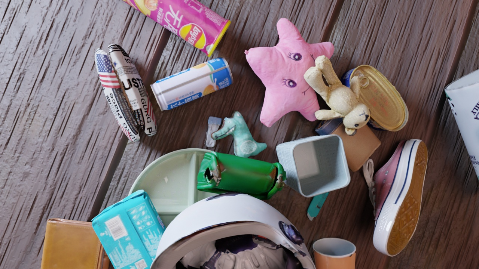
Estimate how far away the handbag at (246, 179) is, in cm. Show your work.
Opposite edges: (198, 170), (284, 184)
Real span ≈ 14.1 cm
Span in the image = √((284 − 198)² + (184 − 170)²) = 87 px
Focal length ≈ 340 px
Distance from the camera = focal length × real span ÷ span in the image = 340 × 14.1 ÷ 87 = 55.1 cm
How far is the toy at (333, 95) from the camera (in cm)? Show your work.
Opposite edges: (303, 76), (370, 117)
Real span ≈ 13.5 cm
Span in the image = √((370 − 303)² + (117 − 76)²) = 79 px
Distance from the camera = focal length × real span ÷ span in the image = 340 × 13.5 ÷ 79 = 58.1 cm
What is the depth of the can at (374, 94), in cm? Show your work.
Opposite edges: (357, 66), (398, 130)
Real span ≈ 14.8 cm
Span in the image = √((398 − 357)² + (130 − 66)²) = 76 px
Distance from the camera = focal length × real span ÷ span in the image = 340 × 14.8 ÷ 76 = 66.2 cm
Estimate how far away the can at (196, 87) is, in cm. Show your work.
Opposite edges: (155, 97), (229, 68)
Real span ≈ 13.9 cm
Span in the image = √((229 − 155)² + (97 − 68)²) = 79 px
Distance from the camera = focal length × real span ÷ span in the image = 340 × 13.9 ÷ 79 = 59.8 cm
